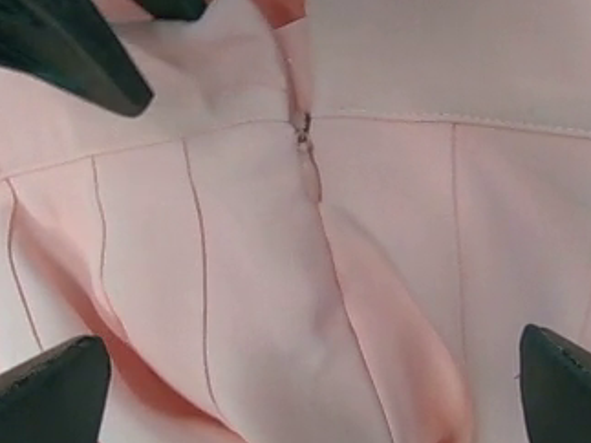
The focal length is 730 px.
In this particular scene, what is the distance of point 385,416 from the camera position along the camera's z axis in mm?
218

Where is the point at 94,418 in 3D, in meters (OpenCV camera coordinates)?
(-0.039, 0.039, 0.142)

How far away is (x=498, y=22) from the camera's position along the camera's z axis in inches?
7.21

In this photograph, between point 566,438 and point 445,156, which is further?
point 445,156

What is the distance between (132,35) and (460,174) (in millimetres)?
105

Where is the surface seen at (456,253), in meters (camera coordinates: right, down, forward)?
(0.045, 0.009, 0.202)

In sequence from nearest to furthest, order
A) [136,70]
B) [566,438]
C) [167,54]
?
[566,438] → [136,70] → [167,54]

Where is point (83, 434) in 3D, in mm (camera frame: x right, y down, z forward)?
(-40, 40, 136)

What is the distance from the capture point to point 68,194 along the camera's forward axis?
0.25 meters

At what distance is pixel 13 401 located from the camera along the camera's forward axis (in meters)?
0.11

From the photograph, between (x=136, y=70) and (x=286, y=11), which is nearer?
(x=136, y=70)

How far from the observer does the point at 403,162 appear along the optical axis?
0.20m

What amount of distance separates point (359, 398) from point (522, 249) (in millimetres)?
65

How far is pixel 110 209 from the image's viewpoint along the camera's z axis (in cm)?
23.9

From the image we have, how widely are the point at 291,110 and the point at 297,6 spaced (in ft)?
0.15

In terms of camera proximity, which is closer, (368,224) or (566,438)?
(566,438)

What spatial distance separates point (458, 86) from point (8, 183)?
157 millimetres

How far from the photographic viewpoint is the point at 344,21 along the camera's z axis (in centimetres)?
19.5

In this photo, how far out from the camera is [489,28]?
0.603 feet

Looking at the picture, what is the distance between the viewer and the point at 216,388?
0.22m

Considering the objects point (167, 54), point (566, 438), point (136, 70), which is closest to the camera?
point (566, 438)

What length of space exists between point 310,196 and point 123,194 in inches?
2.51

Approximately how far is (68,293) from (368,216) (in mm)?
109
